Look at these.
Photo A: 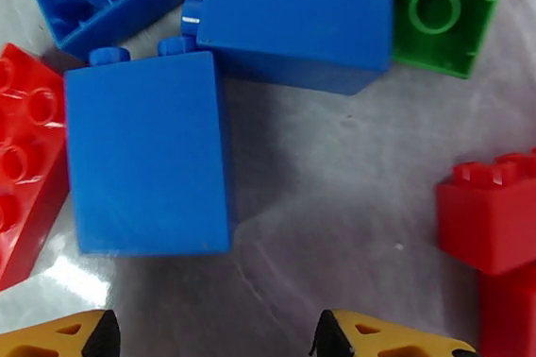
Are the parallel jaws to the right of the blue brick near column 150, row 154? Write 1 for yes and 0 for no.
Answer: 1
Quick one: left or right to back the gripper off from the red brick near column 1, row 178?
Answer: Right.
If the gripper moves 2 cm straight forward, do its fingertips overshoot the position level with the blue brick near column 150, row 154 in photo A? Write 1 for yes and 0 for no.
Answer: 1
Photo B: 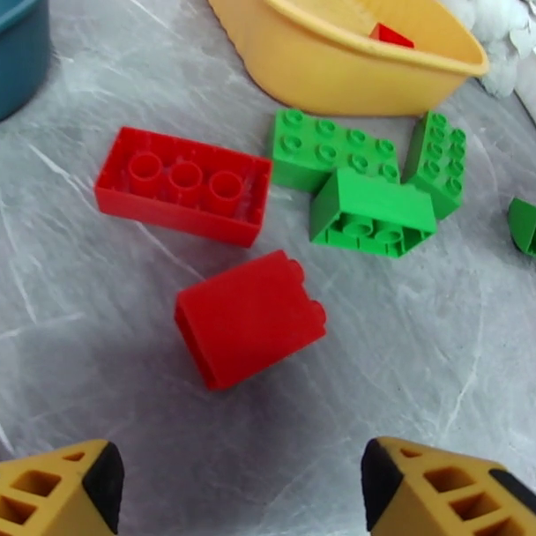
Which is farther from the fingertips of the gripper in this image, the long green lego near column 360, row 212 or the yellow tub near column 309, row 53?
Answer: The yellow tub.
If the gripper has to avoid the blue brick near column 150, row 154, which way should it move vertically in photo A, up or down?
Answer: Down.
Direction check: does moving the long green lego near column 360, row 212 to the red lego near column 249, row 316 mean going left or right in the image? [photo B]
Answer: Left.
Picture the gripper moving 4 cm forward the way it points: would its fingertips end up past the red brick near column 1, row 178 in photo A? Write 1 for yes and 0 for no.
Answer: 1
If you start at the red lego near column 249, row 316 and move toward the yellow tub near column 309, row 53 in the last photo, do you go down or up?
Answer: Up.
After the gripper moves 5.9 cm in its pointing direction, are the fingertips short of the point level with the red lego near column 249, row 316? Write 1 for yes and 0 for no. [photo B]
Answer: 0
